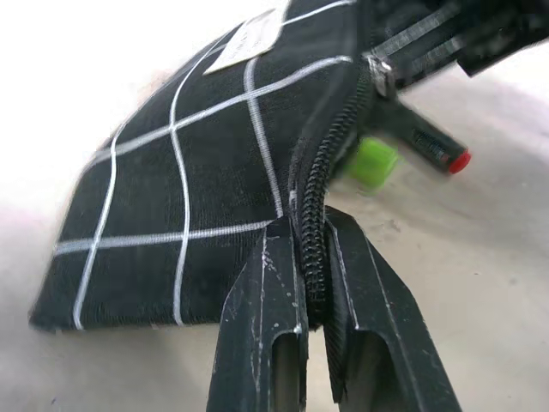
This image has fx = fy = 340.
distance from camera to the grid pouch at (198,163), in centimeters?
12.5

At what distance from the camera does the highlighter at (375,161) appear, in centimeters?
18.1

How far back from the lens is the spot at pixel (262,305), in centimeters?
6.1

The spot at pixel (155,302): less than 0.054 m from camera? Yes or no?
No

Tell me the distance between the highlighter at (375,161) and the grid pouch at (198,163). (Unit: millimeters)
100

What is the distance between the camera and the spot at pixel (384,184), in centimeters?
19.0

